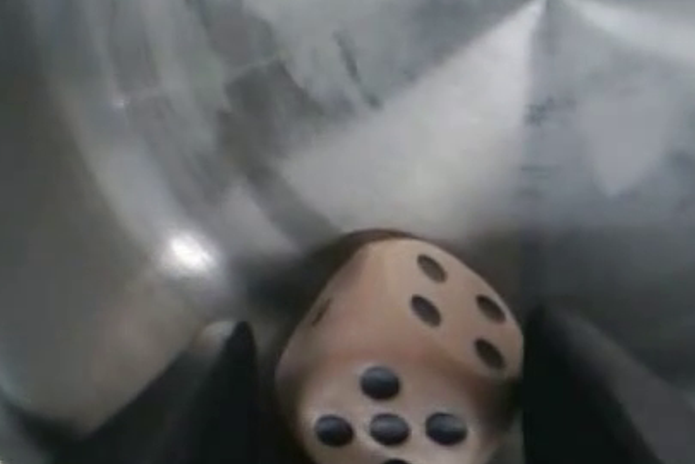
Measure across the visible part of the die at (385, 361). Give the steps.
Real size ≈ 3.3 cm
Opposite edges: (307, 309), (502, 439)
Size in pixels = √((502 - 307)² + (439 - 309)²) = 234 px
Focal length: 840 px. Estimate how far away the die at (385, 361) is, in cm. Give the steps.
Distance = focal length × real size / size in pixels = 840 × 3.3 / 234 = 11.8 cm
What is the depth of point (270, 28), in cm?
13.2
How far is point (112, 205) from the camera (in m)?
0.140
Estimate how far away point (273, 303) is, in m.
0.148
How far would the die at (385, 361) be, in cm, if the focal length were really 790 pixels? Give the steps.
Distance = focal length × real size / size in pixels = 790 × 3.3 / 234 = 11.1 cm
